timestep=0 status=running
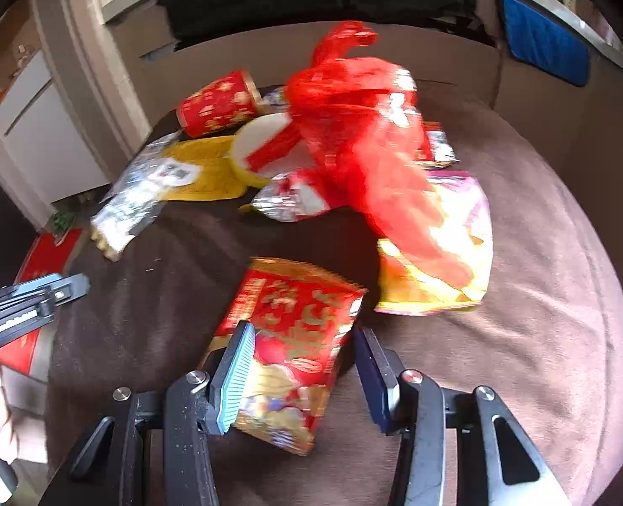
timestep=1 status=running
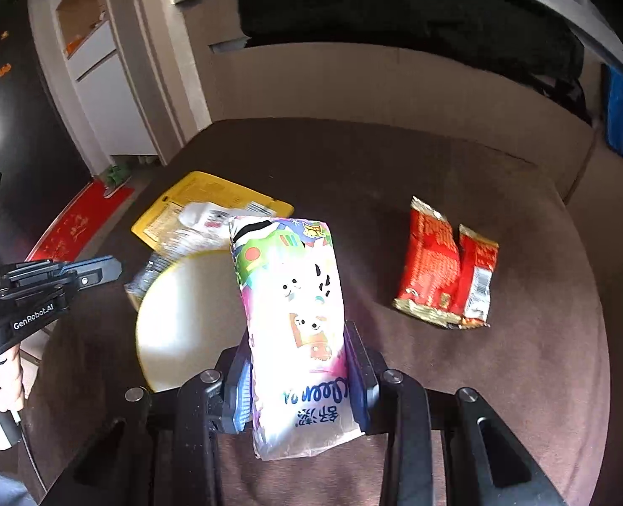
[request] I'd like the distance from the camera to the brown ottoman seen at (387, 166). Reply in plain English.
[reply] The brown ottoman seen at (387, 166) has a depth from the camera of 24.3 centimetres.
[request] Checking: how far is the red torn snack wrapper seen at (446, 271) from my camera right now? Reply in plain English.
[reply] Looking through the camera, the red torn snack wrapper seen at (446, 271) is about 14.9 centimetres away.
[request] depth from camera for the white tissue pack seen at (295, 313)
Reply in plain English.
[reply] Seen from the camera, the white tissue pack seen at (295, 313) lies at a depth of 9.6 centimetres.
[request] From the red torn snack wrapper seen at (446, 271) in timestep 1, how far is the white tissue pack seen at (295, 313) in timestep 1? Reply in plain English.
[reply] The estimated distance from the white tissue pack seen at (295, 313) in timestep 1 to the red torn snack wrapper seen at (446, 271) in timestep 1 is 10.8 centimetres.
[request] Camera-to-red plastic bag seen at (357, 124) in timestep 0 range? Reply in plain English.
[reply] The z-distance from the camera to the red plastic bag seen at (357, 124) in timestep 0 is 13.2 centimetres.
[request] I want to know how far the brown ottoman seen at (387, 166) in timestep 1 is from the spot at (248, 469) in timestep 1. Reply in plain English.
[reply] The segment joining the brown ottoman seen at (387, 166) in timestep 1 and the spot at (248, 469) in timestep 1 has a length of 27.2 centimetres.
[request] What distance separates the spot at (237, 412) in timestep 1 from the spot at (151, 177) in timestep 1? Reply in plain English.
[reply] The spot at (237, 412) in timestep 1 and the spot at (151, 177) in timestep 1 sit about 151.9 centimetres from each other.
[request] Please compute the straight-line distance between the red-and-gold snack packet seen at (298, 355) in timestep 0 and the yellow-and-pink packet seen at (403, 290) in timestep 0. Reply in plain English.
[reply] As the crow flies, the red-and-gold snack packet seen at (298, 355) in timestep 0 to the yellow-and-pink packet seen at (403, 290) in timestep 0 is 5.7 centimetres.
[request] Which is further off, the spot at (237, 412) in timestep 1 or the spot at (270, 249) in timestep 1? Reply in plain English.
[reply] Between the spot at (237, 412) in timestep 1 and the spot at (270, 249) in timestep 1, the more distant from the lens is the spot at (270, 249) in timestep 1.
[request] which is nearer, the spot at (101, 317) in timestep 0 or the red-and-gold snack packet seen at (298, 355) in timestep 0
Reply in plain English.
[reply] In the comparison between the spot at (101, 317) in timestep 0 and the red-and-gold snack packet seen at (298, 355) in timestep 0, the closer to the camera is the red-and-gold snack packet seen at (298, 355) in timestep 0.
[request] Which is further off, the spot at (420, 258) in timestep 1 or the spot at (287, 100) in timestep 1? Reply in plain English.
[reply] Of the spot at (420, 258) in timestep 1 and the spot at (287, 100) in timestep 1, the one sitting further away is the spot at (287, 100) in timestep 1.
